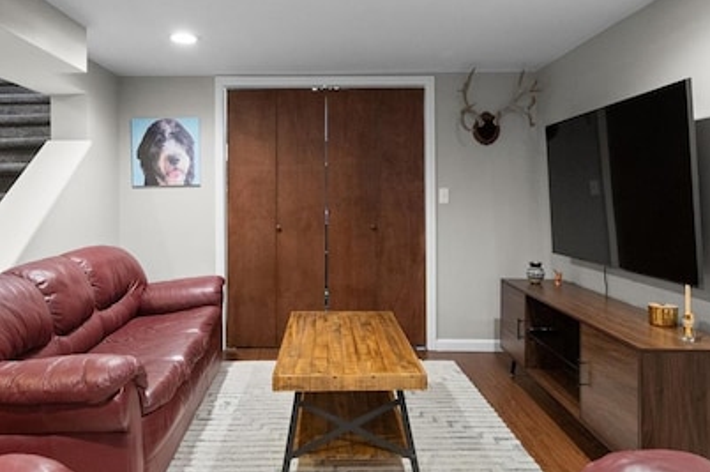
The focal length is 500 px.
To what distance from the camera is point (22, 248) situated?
2.75 m

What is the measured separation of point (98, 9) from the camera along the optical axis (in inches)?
102

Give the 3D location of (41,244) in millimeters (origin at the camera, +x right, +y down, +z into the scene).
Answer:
(-1919, 49, 2948)

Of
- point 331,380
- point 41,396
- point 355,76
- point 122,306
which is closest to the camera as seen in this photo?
point 41,396

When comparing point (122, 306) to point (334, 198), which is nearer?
point (122, 306)

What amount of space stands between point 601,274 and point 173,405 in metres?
2.68

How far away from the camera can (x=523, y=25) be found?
3054 mm

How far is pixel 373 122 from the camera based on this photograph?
4218 millimetres

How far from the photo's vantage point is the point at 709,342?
2.28 metres

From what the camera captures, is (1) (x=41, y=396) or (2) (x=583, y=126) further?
(2) (x=583, y=126)

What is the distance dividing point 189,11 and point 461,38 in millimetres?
1737

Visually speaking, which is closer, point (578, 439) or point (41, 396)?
point (41, 396)

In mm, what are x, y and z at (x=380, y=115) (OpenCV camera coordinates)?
(208, -1037, 4221)

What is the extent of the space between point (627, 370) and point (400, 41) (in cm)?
231

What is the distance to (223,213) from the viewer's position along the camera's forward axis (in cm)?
423

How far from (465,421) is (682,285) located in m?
1.32

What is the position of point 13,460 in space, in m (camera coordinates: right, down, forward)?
(-0.71, 0.46, 1.03)

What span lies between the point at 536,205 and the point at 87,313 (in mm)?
3429

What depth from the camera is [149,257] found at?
424 centimetres

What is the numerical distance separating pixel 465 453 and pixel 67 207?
9.46 ft

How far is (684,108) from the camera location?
88.9 inches

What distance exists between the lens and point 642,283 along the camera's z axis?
291cm

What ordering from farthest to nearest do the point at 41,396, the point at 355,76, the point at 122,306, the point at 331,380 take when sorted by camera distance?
the point at 355,76, the point at 122,306, the point at 331,380, the point at 41,396
